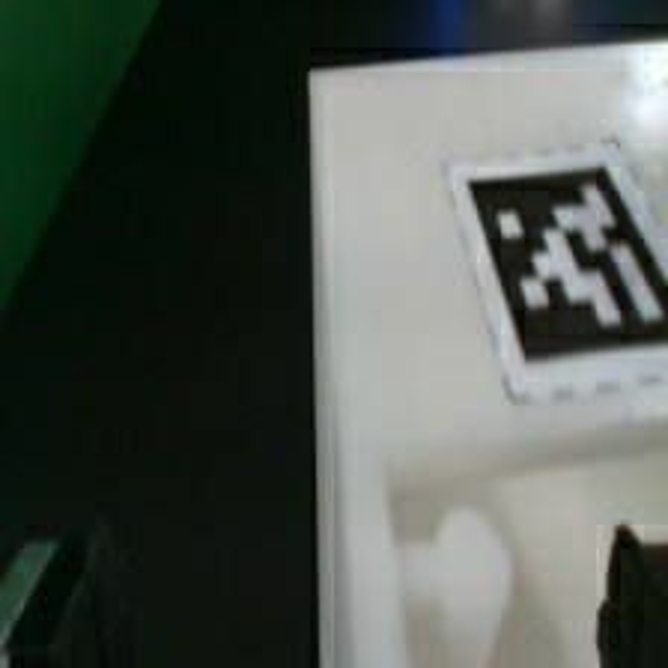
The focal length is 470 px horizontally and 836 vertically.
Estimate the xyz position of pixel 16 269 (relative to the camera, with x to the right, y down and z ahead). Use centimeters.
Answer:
(-19.6, -2.0, 28.8)

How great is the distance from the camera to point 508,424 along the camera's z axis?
4.7 centimetres

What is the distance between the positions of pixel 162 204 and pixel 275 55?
5.50 inches

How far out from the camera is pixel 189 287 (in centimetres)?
27.2

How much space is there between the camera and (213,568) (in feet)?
0.628

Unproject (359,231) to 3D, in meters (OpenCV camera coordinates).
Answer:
(0.003, -0.007, 0.060)

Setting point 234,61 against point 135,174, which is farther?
point 234,61

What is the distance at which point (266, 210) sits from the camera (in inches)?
11.95

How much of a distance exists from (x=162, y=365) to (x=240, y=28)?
24.6 cm

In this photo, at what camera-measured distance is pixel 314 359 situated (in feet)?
0.807

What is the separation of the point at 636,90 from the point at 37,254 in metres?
0.314

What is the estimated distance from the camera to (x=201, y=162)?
32.9 centimetres

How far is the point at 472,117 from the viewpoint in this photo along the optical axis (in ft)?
0.233

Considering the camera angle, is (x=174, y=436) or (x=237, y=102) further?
(x=237, y=102)

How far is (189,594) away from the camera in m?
0.186

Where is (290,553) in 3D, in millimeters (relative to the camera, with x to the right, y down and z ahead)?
(-20, 52, 195)

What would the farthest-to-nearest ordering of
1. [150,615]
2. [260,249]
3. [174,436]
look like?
[260,249], [174,436], [150,615]

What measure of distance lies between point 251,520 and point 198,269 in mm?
111

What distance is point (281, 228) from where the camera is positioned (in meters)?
0.295

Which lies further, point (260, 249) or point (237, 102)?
point (237, 102)

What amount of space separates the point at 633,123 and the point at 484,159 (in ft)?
0.077

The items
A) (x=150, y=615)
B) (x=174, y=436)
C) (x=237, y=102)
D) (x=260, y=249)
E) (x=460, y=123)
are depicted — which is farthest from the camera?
(x=237, y=102)

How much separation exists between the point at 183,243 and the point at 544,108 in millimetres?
253
